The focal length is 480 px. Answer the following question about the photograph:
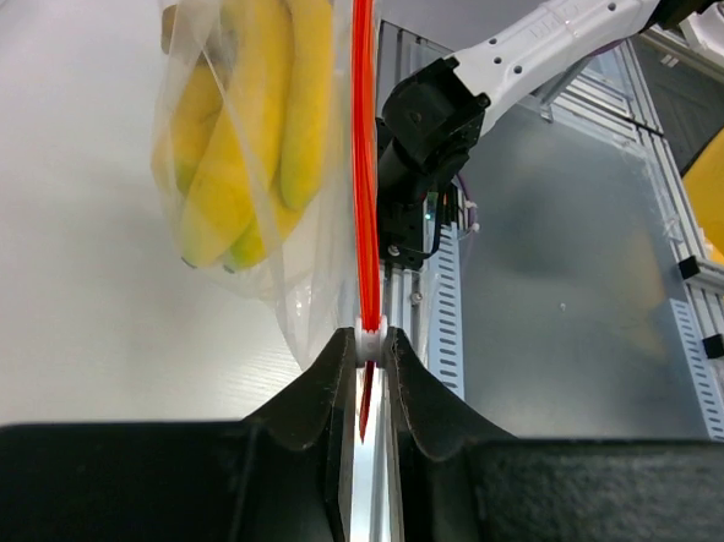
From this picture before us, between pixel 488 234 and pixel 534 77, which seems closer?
pixel 534 77

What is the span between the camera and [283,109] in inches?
9.17

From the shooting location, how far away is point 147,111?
0.46 m

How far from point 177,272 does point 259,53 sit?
221mm

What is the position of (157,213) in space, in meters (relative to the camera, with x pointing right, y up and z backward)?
(-0.176, 0.049, -0.413)

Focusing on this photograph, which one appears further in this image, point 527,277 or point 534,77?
point 527,277

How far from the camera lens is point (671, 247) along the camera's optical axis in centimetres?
71.0

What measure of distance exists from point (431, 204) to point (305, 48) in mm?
313

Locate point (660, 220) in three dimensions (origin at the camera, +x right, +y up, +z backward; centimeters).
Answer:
(46.4, 7.8, -73.3)

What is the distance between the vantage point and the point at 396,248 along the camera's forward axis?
1.573ft

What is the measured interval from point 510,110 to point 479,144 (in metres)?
0.12

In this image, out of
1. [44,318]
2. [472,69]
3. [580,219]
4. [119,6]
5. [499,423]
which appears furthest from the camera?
[580,219]

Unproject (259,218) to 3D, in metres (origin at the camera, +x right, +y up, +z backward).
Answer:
(-0.052, 0.027, -0.245)

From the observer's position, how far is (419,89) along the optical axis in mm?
411

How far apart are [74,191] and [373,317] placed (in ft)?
1.19

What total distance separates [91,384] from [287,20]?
0.27m

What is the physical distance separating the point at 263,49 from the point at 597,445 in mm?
239

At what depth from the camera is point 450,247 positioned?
0.53 meters

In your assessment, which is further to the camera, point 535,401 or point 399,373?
point 535,401

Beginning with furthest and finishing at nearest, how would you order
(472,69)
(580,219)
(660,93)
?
1. (660,93)
2. (580,219)
3. (472,69)

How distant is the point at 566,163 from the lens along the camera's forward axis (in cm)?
70.5

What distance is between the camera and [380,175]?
485 mm

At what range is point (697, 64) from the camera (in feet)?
3.74
